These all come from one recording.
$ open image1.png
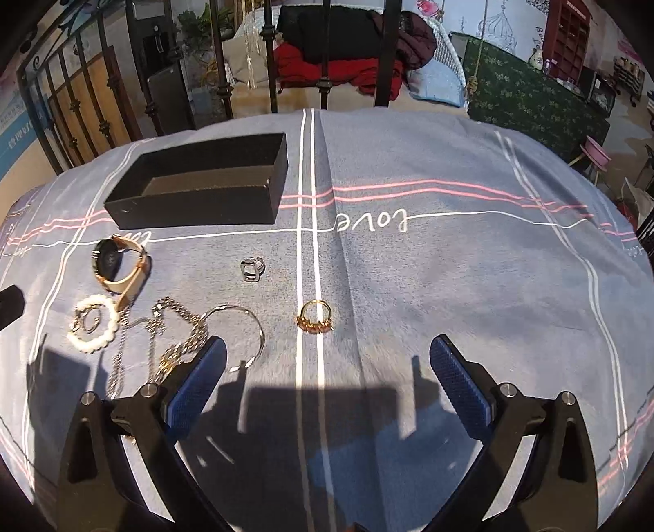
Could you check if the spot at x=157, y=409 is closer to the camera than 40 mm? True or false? False.
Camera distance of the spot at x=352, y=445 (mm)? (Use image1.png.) 117 mm.
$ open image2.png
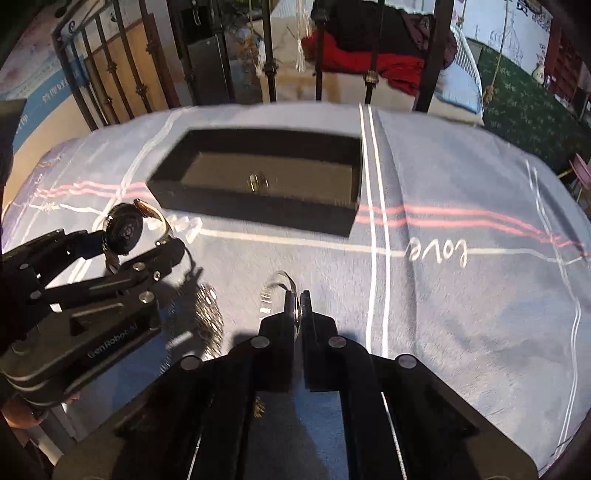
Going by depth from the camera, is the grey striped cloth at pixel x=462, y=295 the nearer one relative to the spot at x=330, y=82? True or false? True.
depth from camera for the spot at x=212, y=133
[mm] 231 mm.
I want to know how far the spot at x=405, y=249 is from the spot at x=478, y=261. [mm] 79 mm.
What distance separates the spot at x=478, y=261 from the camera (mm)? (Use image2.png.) 160 mm.
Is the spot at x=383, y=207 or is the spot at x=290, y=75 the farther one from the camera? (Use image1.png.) The spot at x=290, y=75.
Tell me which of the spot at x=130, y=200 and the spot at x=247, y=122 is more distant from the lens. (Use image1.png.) The spot at x=247, y=122.
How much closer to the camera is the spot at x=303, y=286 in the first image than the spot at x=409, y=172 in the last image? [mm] 37 mm.
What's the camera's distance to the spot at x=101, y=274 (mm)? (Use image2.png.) 173 mm.
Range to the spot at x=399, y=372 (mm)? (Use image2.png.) 60 mm.
